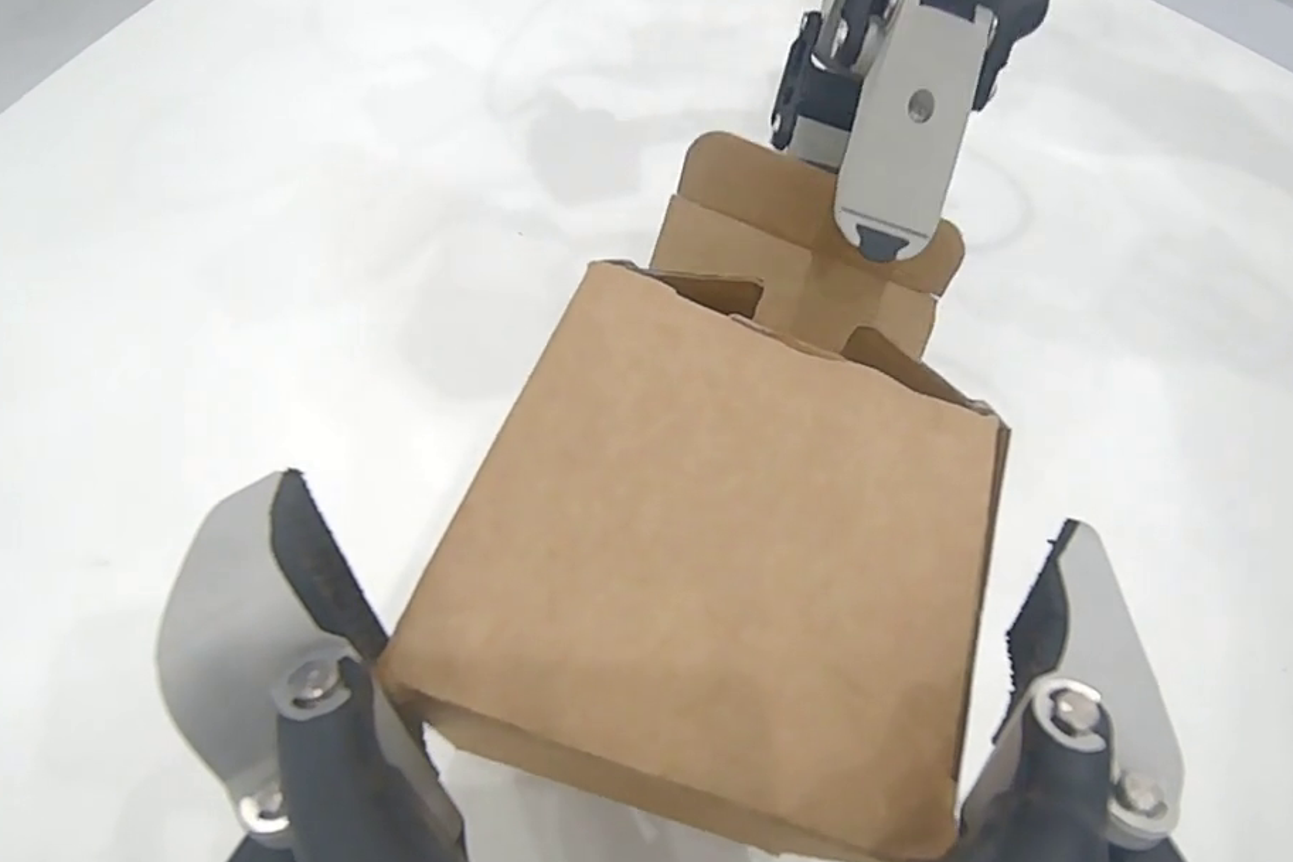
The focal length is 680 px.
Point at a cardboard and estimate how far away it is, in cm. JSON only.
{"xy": [703, 588], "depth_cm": 9.6}
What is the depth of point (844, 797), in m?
0.09
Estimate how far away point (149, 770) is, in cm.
13.8
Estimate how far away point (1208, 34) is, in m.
0.45
